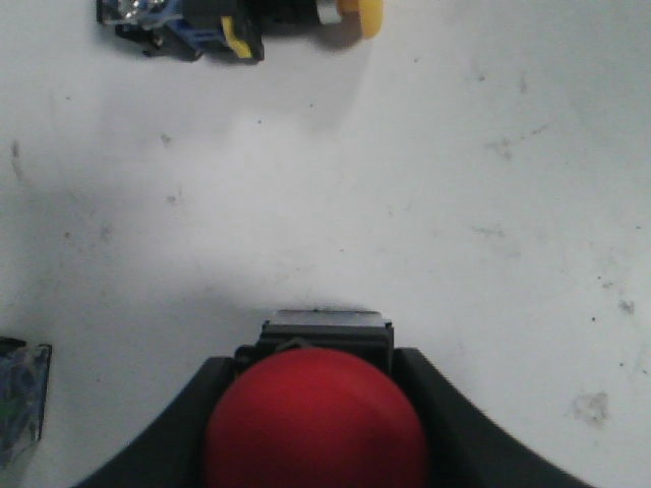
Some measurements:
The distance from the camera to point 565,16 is 16.2 cm.
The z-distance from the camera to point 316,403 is 7.7 cm.
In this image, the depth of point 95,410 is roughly 17.2 cm.
